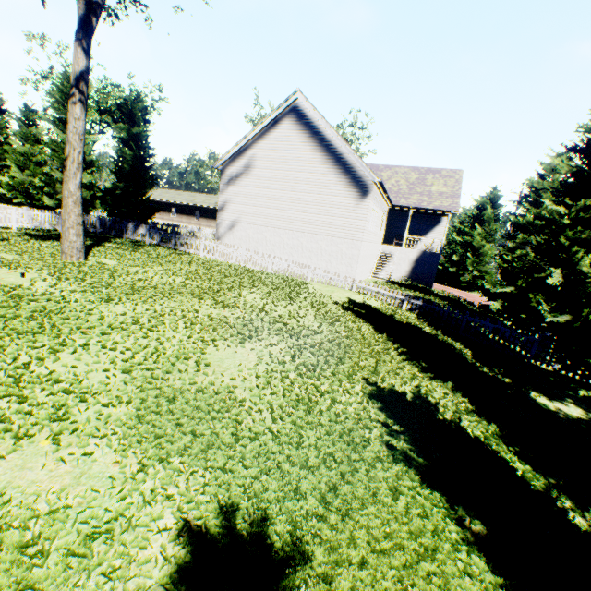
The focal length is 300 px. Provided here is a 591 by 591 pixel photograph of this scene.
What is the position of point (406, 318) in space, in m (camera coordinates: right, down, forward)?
(5.21, 1.06, 13.84)

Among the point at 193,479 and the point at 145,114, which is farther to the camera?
the point at 145,114

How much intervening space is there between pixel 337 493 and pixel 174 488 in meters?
1.98

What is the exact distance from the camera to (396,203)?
25.3 meters

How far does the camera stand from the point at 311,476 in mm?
3889

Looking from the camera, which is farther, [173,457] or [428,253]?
[428,253]

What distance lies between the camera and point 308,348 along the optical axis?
305 inches

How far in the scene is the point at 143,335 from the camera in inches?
249

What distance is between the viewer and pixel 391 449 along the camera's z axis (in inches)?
191

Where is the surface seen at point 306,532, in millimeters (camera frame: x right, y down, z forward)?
(116, 2594, 3236)

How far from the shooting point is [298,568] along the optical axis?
2.88 m

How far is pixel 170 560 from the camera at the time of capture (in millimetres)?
2701

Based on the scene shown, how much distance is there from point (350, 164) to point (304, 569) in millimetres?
17492

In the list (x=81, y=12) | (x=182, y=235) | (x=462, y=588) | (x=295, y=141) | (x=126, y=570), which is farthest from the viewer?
(x=182, y=235)

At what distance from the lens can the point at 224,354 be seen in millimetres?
6473

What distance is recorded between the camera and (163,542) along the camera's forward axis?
2.84 metres

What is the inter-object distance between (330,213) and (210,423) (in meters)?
15.3

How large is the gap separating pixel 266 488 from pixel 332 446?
136cm

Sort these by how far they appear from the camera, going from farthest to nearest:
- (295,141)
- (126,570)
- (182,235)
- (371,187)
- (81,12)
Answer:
(182,235) → (295,141) → (371,187) → (81,12) → (126,570)

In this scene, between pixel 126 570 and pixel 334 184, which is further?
pixel 334 184

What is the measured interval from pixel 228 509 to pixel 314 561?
3.34 feet

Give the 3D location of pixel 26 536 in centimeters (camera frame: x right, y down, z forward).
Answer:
(-234, 210, 257)

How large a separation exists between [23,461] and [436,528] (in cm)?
484
